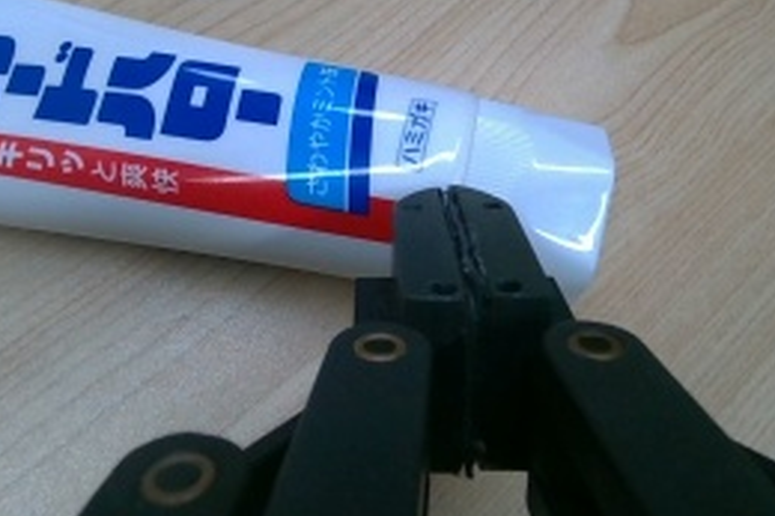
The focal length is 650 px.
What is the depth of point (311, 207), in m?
0.120
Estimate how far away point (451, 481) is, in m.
0.124
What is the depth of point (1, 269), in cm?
13.0
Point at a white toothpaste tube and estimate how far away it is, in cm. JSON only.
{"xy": [43, 114], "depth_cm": 11.9}
